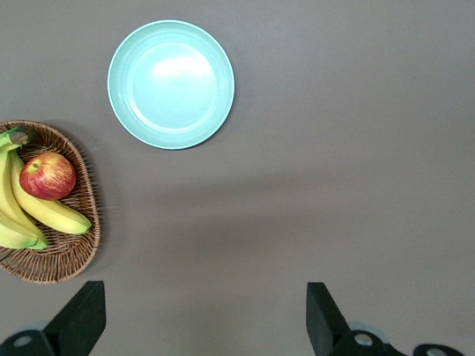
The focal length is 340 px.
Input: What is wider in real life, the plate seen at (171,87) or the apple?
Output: plate
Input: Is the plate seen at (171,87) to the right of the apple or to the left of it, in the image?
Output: right
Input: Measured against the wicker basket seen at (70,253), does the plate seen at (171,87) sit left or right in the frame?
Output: right
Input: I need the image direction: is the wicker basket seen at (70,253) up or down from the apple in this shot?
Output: down
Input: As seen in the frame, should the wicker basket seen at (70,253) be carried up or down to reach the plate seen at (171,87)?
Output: up
